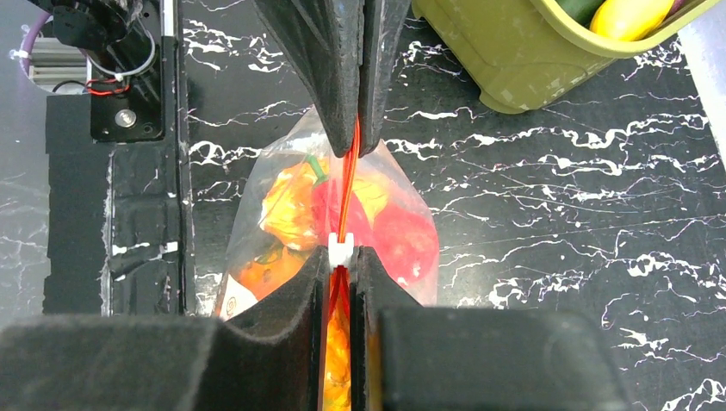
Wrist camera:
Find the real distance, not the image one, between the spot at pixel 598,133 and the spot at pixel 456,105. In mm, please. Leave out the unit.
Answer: 201
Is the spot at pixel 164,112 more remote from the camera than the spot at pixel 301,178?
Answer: yep
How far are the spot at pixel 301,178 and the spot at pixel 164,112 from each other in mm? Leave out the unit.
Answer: 271
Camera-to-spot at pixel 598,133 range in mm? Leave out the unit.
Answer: 494
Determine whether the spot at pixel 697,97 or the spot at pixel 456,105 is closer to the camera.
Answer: spot at pixel 456,105
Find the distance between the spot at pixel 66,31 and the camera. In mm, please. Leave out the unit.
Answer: 314
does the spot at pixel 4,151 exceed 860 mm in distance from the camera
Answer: nope
